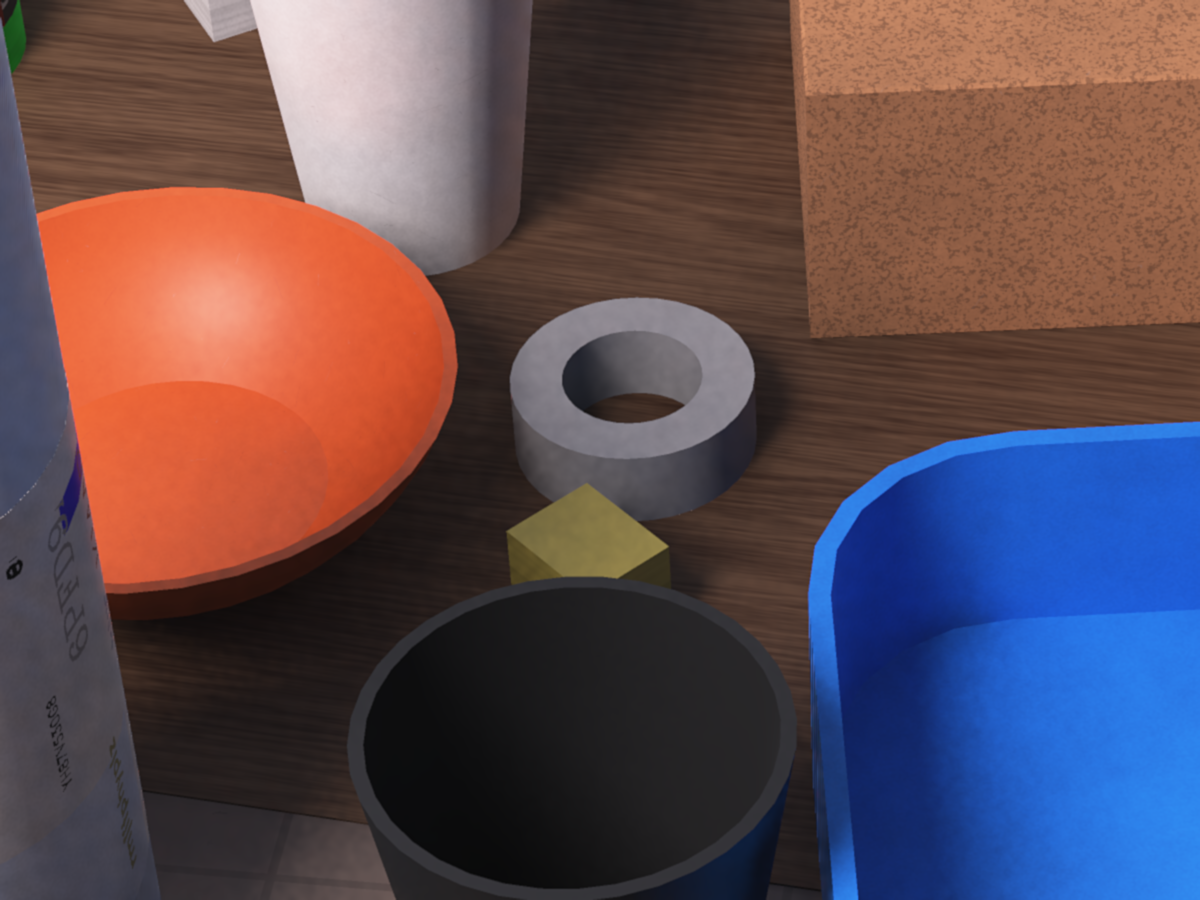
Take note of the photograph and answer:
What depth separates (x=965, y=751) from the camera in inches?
33.97

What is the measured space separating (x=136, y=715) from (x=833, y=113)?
205 millimetres

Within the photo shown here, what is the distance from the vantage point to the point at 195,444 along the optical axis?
3.102ft

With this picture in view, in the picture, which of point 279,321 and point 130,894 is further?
point 279,321

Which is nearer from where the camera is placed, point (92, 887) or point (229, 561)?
point (92, 887)

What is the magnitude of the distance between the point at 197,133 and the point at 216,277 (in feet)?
0.28

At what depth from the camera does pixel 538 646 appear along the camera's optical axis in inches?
31.47

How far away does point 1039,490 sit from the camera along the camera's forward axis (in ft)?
2.84

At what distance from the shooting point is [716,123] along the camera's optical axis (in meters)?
1.03

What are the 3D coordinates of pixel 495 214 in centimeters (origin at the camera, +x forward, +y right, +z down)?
(99.1, -2.5, -5.7)

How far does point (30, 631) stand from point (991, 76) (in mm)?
293

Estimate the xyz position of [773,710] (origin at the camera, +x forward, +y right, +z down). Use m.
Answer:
(0.770, 0.032, 0.049)

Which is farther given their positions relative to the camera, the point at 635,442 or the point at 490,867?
the point at 635,442

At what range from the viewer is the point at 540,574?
2.906 ft

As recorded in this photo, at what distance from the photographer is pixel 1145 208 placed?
0.94 m

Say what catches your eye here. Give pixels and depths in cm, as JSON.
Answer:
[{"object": "bowl", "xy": [238, 386], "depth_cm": 96.0}]

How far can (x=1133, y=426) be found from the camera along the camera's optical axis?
0.86 m

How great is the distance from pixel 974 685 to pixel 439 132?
0.19m
